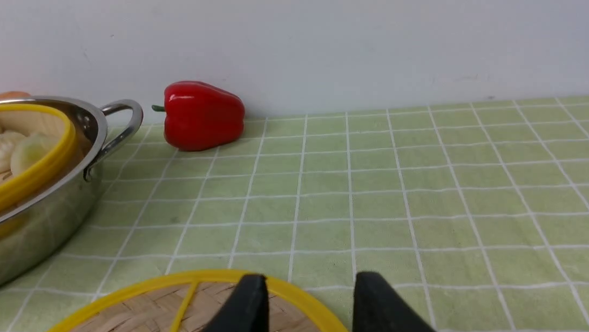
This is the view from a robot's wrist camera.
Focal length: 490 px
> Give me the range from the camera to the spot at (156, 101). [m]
0.581 m
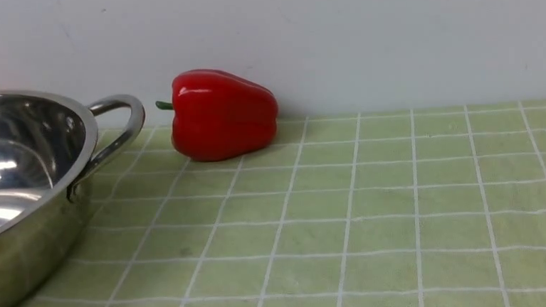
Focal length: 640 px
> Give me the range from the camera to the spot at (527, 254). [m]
0.343 m
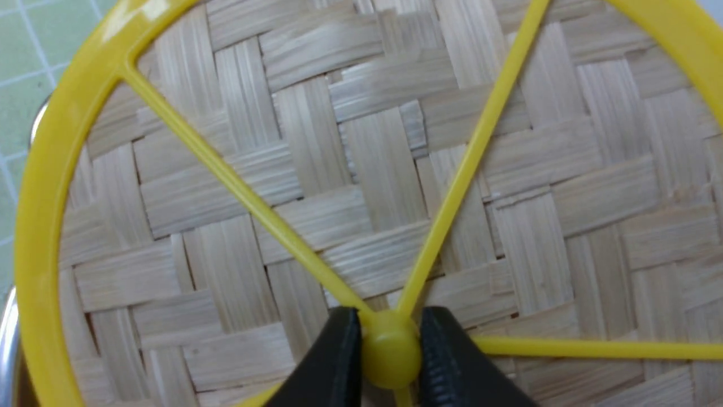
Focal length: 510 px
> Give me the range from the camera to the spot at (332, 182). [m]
0.125 m
